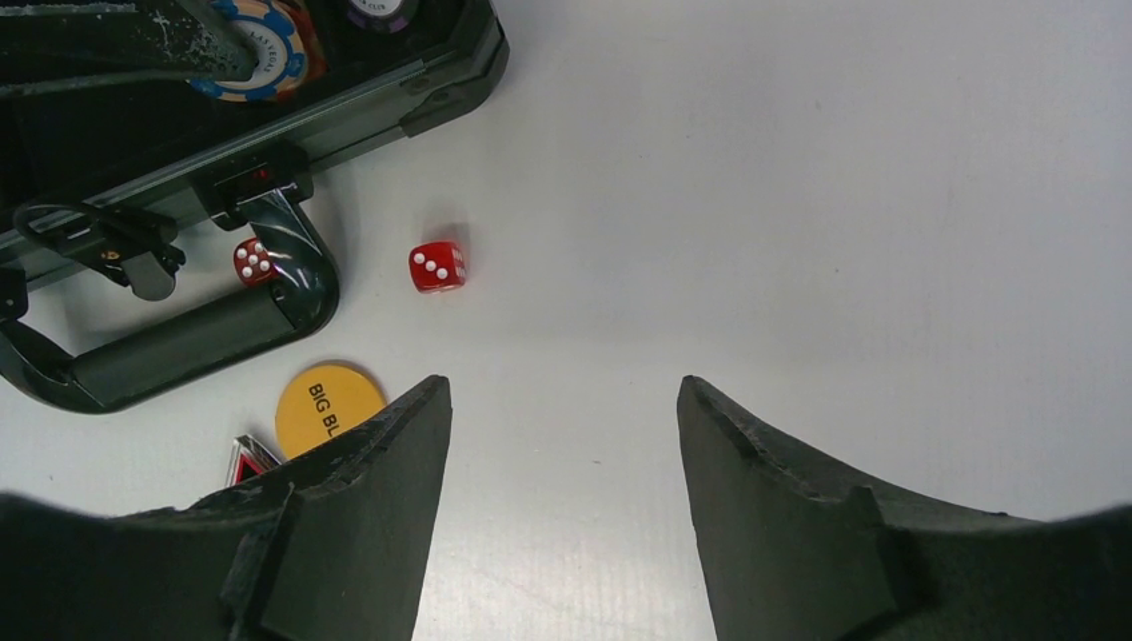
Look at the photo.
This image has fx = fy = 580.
From the image, the width of the red die @ [438, 273] is estimated at 21 mm.
Taking depth into account, the yellow Big Blind button @ [331, 399] and the chip @ [276, 76] are 124 mm apart.
